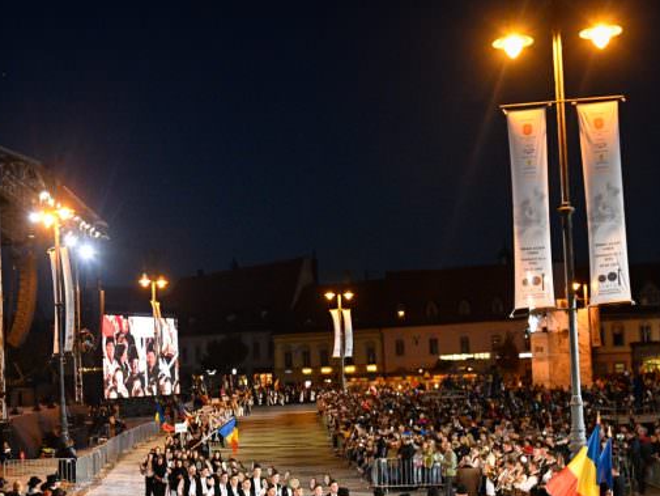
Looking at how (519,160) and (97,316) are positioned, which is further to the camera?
(97,316)

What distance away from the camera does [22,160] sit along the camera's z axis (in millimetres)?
33585

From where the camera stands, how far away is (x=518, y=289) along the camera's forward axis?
14160 mm

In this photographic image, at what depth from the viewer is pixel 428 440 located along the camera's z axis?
2816 centimetres

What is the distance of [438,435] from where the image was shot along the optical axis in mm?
29276

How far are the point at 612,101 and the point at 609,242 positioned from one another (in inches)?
80.4

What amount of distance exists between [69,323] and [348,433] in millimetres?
11153

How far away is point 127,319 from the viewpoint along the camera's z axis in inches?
1641

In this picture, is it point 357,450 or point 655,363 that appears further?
point 655,363

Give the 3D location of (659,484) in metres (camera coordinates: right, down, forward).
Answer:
(8.97, 6.47, 26.32)

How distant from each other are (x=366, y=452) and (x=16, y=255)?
25185mm

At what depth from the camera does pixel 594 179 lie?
47.1 ft

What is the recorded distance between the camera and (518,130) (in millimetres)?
14482

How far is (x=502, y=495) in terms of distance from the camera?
2151 centimetres

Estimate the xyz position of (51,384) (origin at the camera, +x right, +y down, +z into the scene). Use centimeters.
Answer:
(-1723, 839, 5801)

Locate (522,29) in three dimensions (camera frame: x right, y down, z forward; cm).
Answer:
(261, -296, 1353)

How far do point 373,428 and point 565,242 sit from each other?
851 inches

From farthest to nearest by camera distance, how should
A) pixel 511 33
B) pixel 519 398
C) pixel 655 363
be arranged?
pixel 655 363, pixel 519 398, pixel 511 33

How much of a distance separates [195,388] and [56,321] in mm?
25710

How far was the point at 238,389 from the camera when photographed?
61.7 meters

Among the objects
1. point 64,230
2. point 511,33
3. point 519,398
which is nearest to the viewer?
point 511,33

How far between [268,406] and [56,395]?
12.9 meters

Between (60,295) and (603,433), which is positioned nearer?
(603,433)
